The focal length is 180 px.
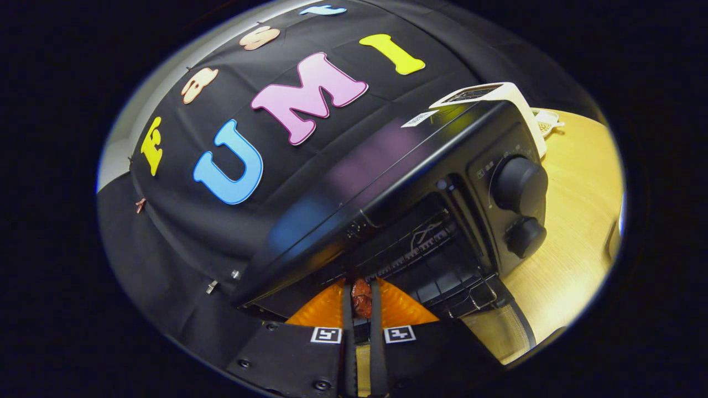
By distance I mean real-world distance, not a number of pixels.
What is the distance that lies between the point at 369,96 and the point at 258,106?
407 millimetres

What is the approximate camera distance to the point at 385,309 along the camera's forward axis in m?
0.088

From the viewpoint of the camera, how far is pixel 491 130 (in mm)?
63

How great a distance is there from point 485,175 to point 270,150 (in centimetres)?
65.2

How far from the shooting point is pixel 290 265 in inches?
3.87

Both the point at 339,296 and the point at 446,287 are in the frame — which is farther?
the point at 446,287

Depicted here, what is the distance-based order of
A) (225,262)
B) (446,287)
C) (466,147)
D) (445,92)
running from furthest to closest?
(225,262)
(445,92)
(446,287)
(466,147)

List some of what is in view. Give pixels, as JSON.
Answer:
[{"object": "black toaster oven", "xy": [387, 166]}, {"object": "wire rack", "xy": [426, 260]}, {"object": "wooden table", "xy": [575, 232]}, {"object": "white appliance", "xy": [501, 92]}, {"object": "black cloth wall", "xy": [182, 244]}]

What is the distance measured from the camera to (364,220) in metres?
0.083

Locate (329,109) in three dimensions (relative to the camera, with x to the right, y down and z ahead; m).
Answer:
(-0.100, -0.375, 0.525)

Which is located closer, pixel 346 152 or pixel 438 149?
pixel 438 149

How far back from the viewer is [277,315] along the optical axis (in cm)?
17.0

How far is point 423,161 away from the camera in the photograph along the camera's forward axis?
75mm

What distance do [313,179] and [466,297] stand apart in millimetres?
582

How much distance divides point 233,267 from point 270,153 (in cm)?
62.8

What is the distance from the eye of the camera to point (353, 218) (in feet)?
0.277

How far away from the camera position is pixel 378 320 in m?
0.075

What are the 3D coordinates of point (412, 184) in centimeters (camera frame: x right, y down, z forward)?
(2.3, -1.1, 7.7)
